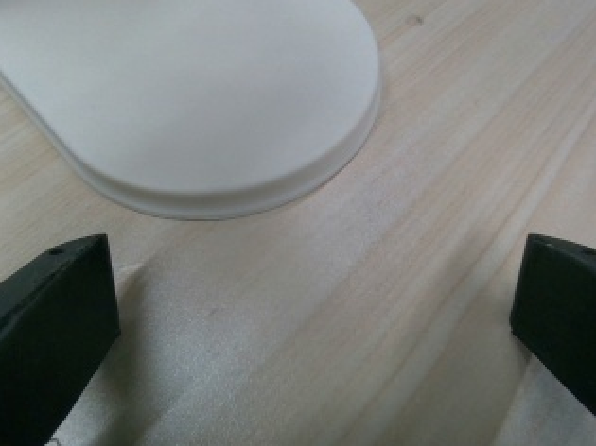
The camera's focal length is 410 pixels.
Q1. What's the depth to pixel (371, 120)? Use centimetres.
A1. 12.7

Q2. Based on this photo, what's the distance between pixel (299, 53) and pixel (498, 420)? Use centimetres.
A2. 11.2

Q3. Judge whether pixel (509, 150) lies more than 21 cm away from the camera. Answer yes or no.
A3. No

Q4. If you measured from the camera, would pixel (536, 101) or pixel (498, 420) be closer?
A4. pixel (498, 420)

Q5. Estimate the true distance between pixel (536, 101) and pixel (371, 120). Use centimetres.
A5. 5.5

